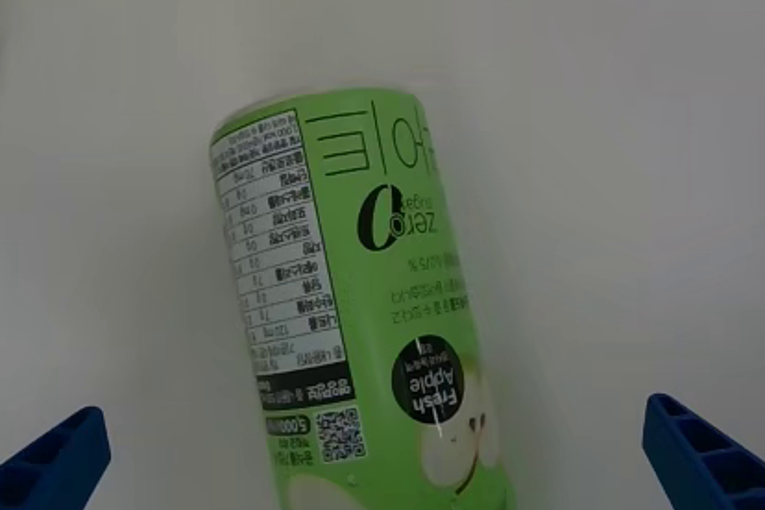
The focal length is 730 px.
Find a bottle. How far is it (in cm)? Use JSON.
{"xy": [377, 398], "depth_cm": 17.4}
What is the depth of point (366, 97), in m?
0.188
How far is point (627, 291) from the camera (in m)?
0.221
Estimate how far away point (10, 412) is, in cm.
25.5
